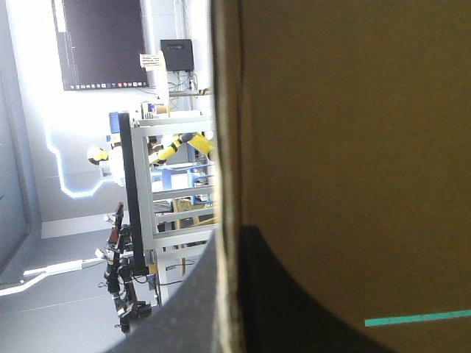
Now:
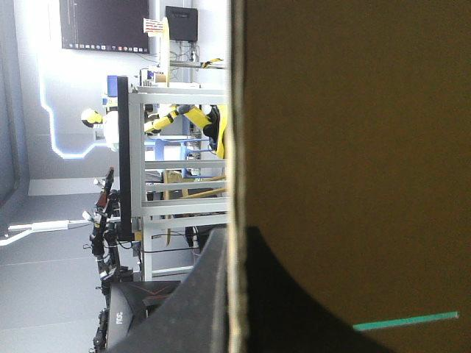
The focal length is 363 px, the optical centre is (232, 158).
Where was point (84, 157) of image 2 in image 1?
[93, 195]
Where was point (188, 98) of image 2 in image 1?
[190, 127]
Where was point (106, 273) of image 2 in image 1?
[123, 310]
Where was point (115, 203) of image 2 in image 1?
[126, 237]
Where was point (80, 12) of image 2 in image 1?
[78, 55]
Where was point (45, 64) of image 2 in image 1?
[48, 108]
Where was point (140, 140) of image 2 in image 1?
[146, 171]
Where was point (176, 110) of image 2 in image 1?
[179, 139]
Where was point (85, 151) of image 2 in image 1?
[94, 188]
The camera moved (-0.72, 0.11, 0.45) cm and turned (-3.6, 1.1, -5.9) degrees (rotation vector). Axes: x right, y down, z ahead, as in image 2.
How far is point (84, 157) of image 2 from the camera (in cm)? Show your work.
In image 1: (93, 195)
Lens distortion: small
Corrected for the turn = (93, 195) rotated by (3.6, -1.1, 5.9) degrees = (84, 157)
Disparity in x = 84 − 84 = 0 px, too small to triangulate
Estimated depth ≈ 547.7 cm
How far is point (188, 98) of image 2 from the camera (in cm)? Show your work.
In image 1: (190, 127)
Lens distortion: small
Corrected for the turn = (190, 127) rotated by (3.6, -1.1, 5.9) degrees = (187, 99)
Disparity in x = 187 − 188 = -1 px, too small to triangulate
Estimated depth ≈ 171.1 cm
